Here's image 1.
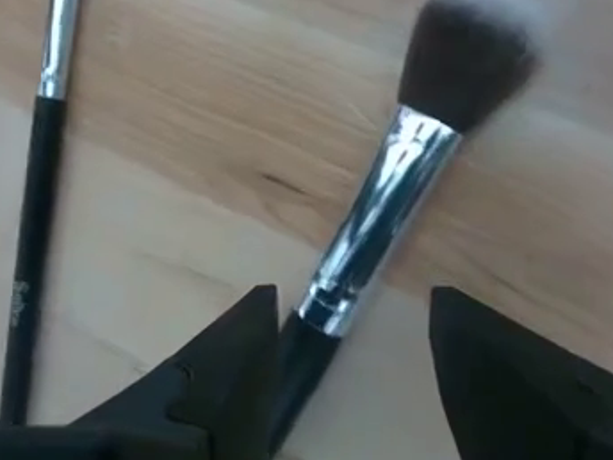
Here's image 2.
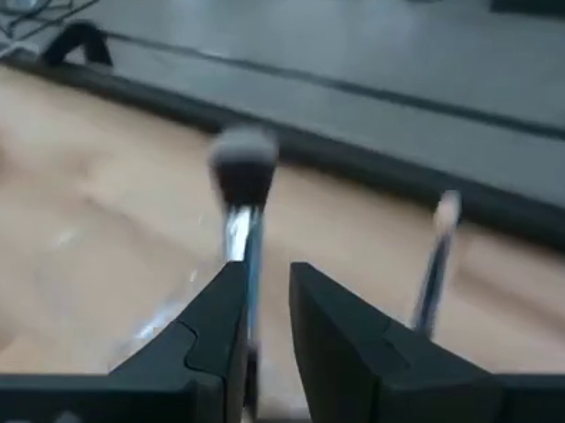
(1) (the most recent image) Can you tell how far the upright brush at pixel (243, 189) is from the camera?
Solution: 14.5 centimeters
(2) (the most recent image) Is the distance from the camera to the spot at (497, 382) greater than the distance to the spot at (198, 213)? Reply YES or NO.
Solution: NO
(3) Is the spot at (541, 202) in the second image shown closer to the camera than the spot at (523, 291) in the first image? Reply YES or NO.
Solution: NO
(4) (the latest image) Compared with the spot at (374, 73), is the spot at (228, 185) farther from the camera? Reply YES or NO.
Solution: NO
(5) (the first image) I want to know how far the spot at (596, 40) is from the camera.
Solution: 10.8 centimeters
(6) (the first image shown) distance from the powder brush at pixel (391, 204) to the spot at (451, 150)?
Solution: 1.6 centimeters
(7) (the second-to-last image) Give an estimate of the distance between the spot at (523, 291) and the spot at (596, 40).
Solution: 5.0 centimeters
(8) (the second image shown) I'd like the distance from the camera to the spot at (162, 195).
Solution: 30.8 centimeters
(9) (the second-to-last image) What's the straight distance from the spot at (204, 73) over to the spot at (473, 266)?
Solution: 7.2 centimeters
